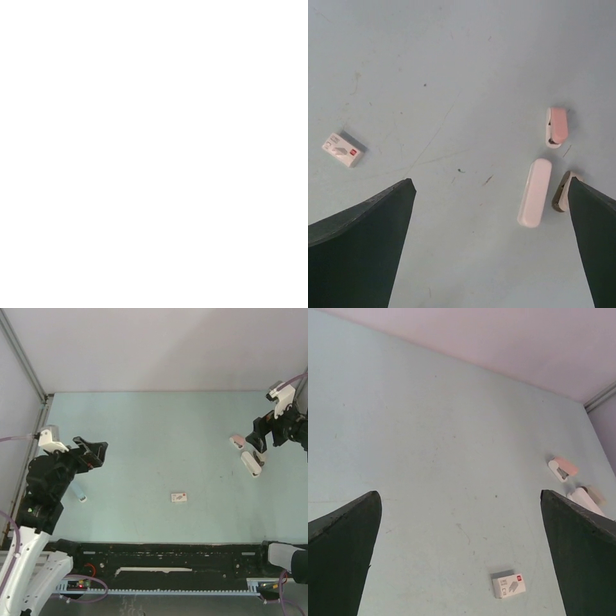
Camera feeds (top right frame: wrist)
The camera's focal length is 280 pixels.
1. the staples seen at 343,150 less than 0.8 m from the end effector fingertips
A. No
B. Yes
B. Yes
